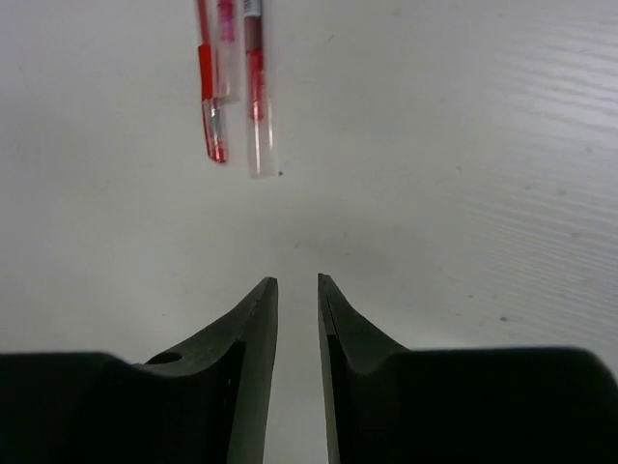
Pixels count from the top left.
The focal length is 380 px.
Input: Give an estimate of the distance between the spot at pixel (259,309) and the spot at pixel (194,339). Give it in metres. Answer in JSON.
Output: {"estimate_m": 0.025}
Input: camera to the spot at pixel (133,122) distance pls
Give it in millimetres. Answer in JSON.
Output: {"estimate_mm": 250}
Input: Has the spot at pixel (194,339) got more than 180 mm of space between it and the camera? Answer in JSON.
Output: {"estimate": false}
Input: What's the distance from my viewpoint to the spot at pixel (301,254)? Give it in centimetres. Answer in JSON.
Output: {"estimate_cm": 21.4}
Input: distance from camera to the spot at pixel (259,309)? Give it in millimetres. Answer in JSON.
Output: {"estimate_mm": 110}
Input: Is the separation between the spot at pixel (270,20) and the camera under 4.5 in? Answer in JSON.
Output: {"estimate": false}
